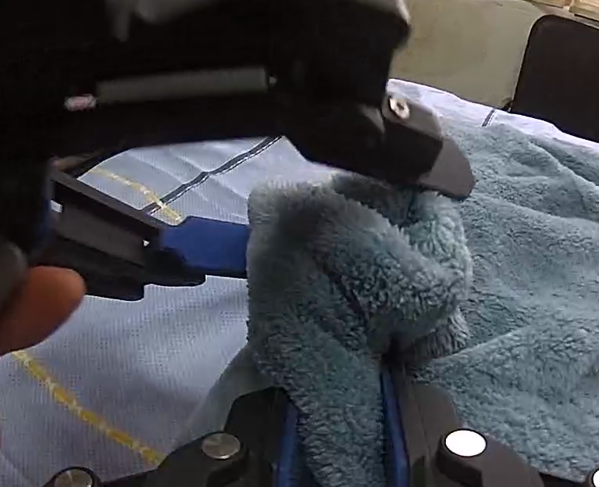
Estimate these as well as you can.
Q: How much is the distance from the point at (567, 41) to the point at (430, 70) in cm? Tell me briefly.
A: 43.3 cm
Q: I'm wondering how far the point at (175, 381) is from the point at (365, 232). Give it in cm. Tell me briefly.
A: Approximately 16.1 cm.
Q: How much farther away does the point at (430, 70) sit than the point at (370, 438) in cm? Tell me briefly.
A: 127.0 cm behind.
